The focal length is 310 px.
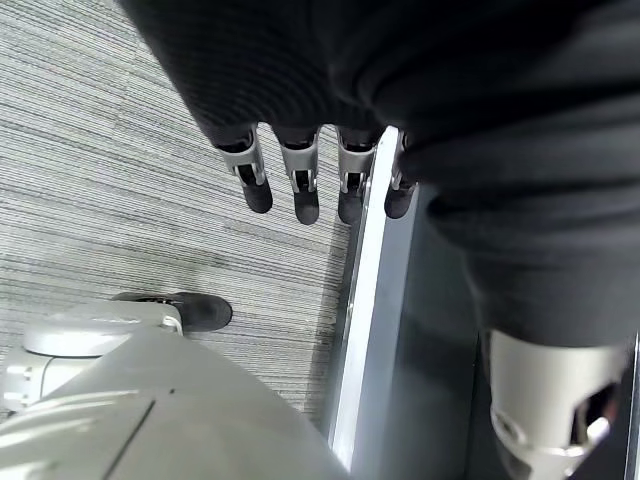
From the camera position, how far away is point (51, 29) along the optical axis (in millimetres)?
440

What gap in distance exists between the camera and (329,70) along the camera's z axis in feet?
0.20

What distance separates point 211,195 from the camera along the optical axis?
0.52m

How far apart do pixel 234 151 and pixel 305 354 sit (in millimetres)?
500

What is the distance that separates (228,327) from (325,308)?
17.6 cm

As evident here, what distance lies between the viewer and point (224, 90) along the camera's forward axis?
0.07 meters

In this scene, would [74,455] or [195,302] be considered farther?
[195,302]

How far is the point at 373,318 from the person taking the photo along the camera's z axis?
0.50m

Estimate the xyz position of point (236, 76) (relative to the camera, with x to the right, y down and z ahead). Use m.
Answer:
(-0.019, -0.039, 0.067)

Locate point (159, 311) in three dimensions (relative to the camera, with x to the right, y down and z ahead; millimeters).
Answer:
(-156, 50, 292)

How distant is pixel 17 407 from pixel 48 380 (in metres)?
0.03

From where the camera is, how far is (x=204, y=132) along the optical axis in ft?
0.33

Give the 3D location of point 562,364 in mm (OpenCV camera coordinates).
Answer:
(46, 21, 62)

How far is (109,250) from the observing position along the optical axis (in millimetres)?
466

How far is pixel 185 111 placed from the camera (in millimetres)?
504

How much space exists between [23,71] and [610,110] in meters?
0.65

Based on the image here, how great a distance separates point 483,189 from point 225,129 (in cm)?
7.4

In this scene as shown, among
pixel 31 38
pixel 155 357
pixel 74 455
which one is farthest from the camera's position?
pixel 31 38

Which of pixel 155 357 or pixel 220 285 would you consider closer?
pixel 155 357

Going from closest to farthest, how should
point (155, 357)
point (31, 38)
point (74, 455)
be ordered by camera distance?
point (74, 455)
point (155, 357)
point (31, 38)

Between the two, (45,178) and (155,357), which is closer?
(155,357)

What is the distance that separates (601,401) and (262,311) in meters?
0.52

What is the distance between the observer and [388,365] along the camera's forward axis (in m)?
0.50
